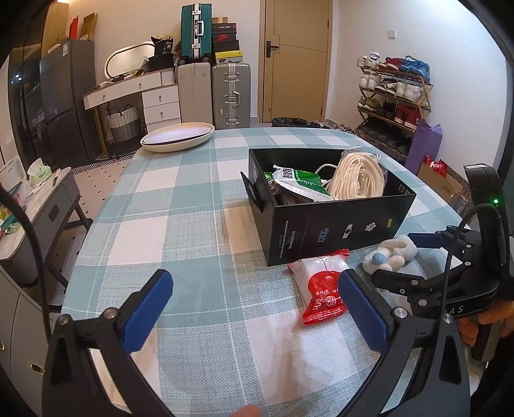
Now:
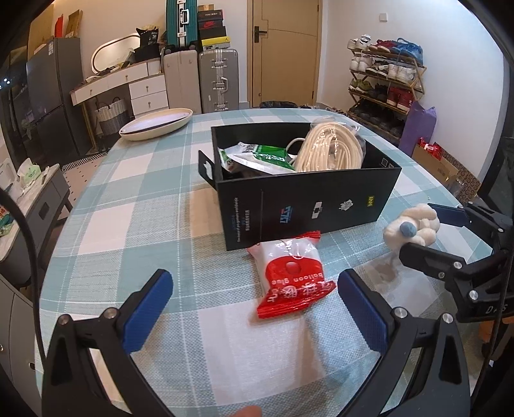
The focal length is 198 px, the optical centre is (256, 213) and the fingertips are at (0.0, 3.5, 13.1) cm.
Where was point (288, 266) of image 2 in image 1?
[327, 280]
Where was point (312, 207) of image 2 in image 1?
[344, 228]
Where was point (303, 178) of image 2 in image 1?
[341, 204]
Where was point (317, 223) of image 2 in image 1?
[345, 242]
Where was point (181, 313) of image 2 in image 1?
[229, 324]
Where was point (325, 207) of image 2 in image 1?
[354, 228]
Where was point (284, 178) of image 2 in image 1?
[327, 204]
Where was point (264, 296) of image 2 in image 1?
[308, 306]
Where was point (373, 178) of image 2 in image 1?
[393, 204]
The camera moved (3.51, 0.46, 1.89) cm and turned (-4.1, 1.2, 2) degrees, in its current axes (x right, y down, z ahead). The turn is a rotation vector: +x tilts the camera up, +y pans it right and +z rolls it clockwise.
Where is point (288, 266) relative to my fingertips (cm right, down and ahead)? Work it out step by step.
Same point in image 1: (327, 280)
Lens distortion: too large to triangulate
Estimated depth ~ 13.9 cm
Right of the camera ~ 2.4 cm
Down from the camera ~ 3.9 cm
From the fingertips = (right, down, depth) - fingertips = (2.4, 3.9, 13.9) - (0.0, 3.5, 13.1) = (2.4, 0.4, 0.8) cm
Would closing now pinch that exact spot? maybe
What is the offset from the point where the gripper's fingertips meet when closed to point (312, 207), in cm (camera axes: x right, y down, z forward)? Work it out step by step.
Same point in image 1: (344, 228)
Lens distortion: too large to triangulate
Estimated depth ~ 16.0 cm
Right of the camera ~ 4.7 cm
Down from the camera ~ -0.5 cm
From the fingertips = (right, down, depth) - fingertips = (4.7, -0.5, 16.0) - (0.0, 3.5, 13.1) = (4.7, -4.0, 2.9) cm
Would closing now pinch that exact spot? no
